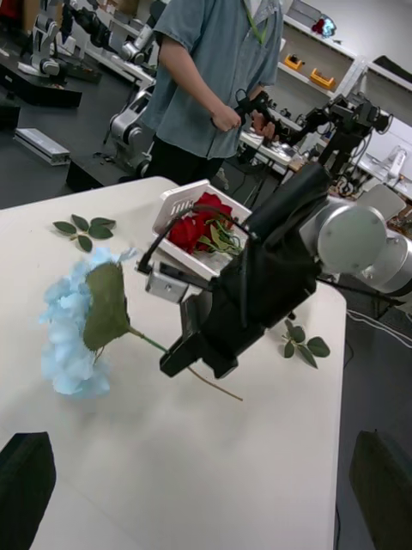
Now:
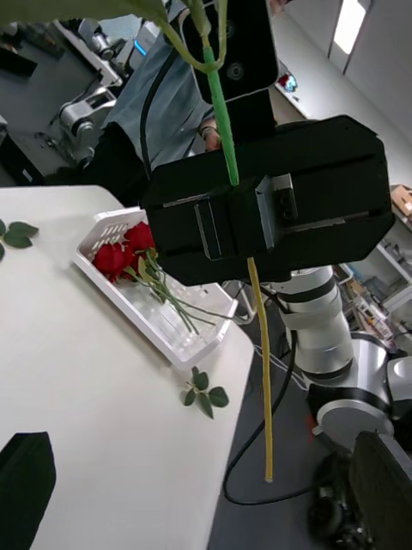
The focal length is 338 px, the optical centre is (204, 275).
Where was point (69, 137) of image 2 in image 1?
[123, 147]
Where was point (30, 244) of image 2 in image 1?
[111, 234]
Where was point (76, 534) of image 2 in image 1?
[207, 469]
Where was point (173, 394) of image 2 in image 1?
[272, 349]
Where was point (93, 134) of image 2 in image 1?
[144, 137]
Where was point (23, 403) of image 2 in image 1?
[136, 364]
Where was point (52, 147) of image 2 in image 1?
[110, 161]
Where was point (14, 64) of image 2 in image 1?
[63, 100]
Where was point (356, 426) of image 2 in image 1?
out of view
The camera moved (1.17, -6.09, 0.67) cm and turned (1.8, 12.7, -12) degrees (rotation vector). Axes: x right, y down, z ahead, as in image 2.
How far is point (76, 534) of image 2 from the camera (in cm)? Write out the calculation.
Same point in image 1: (207, 469)
Lens distortion: too large to triangulate
Depth ≈ 38.9 cm
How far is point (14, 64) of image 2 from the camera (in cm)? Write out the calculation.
Same point in image 1: (63, 100)
Lens distortion: small
Without the rotation = (63, 100) rotated by (-1.8, -12.7, 12) degrees = (14, 58)
Disparity in y = 58 − 64 = -6 px, too small to triangulate
Depth ≈ 322.6 cm
